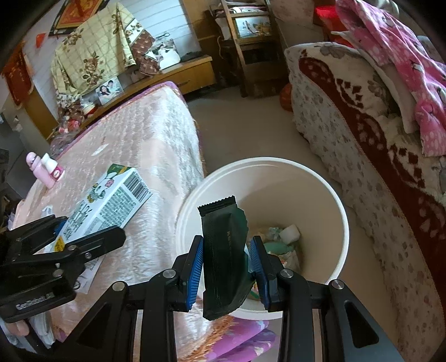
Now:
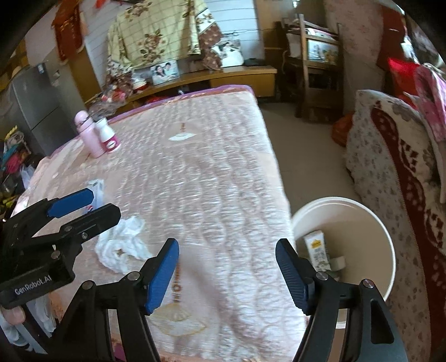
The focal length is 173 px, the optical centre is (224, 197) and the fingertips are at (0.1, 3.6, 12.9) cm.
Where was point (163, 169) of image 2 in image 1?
[82, 182]
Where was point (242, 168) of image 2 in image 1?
[127, 161]
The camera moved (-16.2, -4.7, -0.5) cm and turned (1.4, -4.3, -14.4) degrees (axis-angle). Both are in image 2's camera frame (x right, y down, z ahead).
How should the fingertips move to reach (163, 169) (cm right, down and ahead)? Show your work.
Match in image 1: (82, 182)
Lens distortion: too large to triangulate
Estimated depth: about 32.3 cm
Right of the camera: about -12.1 cm
Down from the camera: about -5.6 cm
From the fingertips = (right, down, depth) - fingertips = (-12.1, -5.6, 32.3) - (0.1, 3.6, 12.9) = (-12.2, -9.2, 19.4) cm
Between the fingers? no
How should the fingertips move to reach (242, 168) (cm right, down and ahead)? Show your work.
Match in image 1: (127, 161)
Lens distortion: too large to triangulate
Estimated depth: about 28.7 cm
Right of the camera = (x - centre x) * depth / focal length = (242 - 224) * 28.7 / 173 = 3.0 cm
Down from the camera = (y - centre y) * depth / focal length = (168 - 197) * 28.7 / 173 = -4.8 cm
From the fingertips = (right, down, depth) - fingertips = (3.0, -4.8, 28.7) - (0.1, 3.6, 12.9) = (2.9, -8.4, 15.8) cm
Between the fingers? no
